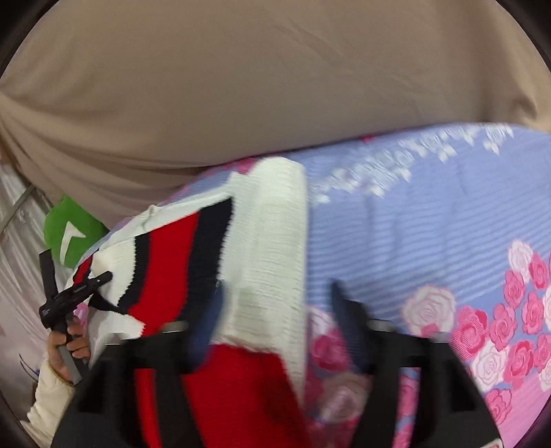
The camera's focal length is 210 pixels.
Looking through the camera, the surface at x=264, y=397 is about 98 millimeters away.
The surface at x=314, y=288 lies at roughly 139 millimeters from the camera.
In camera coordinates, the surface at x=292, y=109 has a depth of 237 millimeters.
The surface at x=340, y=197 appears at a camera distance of 168 millimeters.
